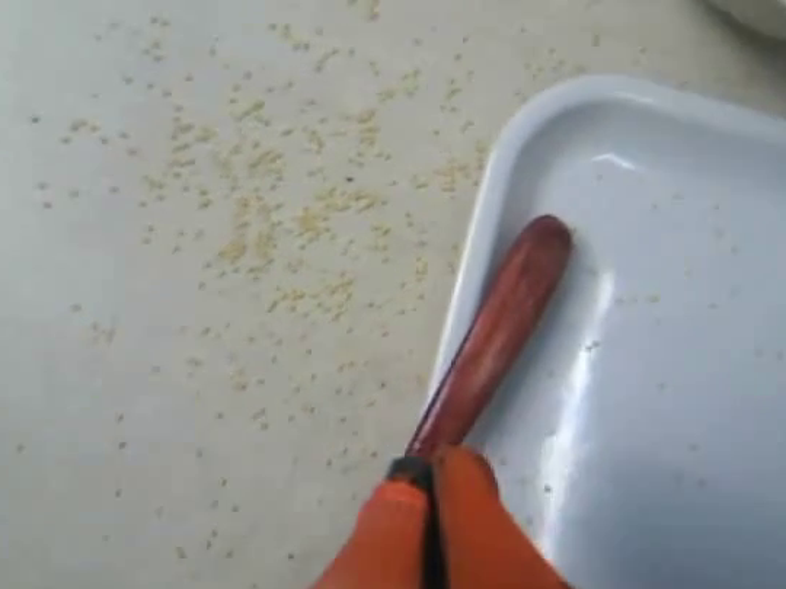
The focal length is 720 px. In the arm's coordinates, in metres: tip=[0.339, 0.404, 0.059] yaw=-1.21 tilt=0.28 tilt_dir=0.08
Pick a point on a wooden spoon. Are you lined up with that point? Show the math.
Wooden spoon: at (530, 275)
Going straight down, the gripper lands at: (406, 426)
Offset right in the image: about 0.030 m
Offset up in the image: about 0.040 m
Image right, in the arm's axes = (cos(yaw), sin(yaw)) = (cos(-1.21), sin(-1.21)) = (0.353, -0.936)
Image up, in the arm's axes = (-sin(yaw), cos(yaw)) = (0.936, 0.353)
Move = offset right * image right + offset up * image up = 0.030 * (0.353, -0.936) + 0.040 * (0.936, 0.353) = (0.048, -0.014) m
New position = tip + move = (0.339, 0.404) + (0.048, -0.014) = (0.387, 0.390) m
Length of the move = sqrt(0.048^2 + (-0.014)^2) = 0.050 m
Lined up (within 0.02 m)? 0.050 >= 0.02, so no
